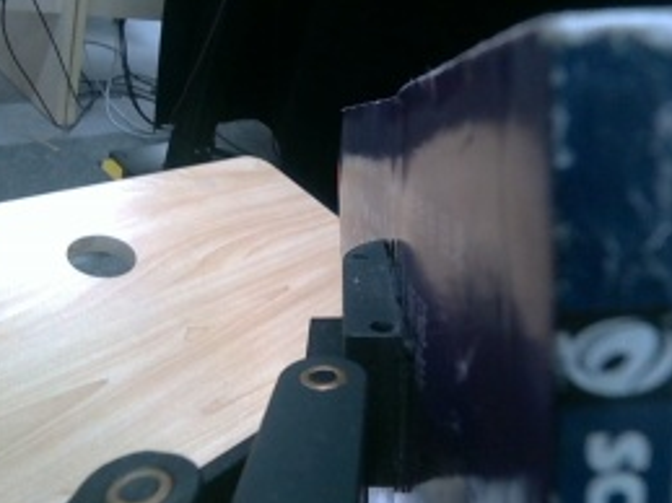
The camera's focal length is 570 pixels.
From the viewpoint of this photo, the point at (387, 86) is 141.0 cm away.
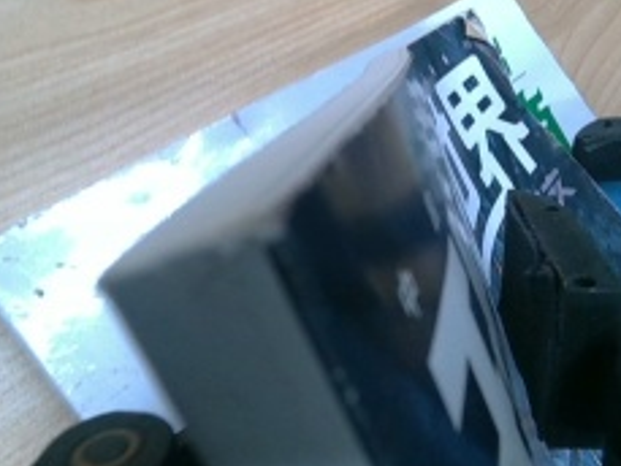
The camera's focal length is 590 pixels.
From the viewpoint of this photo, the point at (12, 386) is 13.2 cm away.
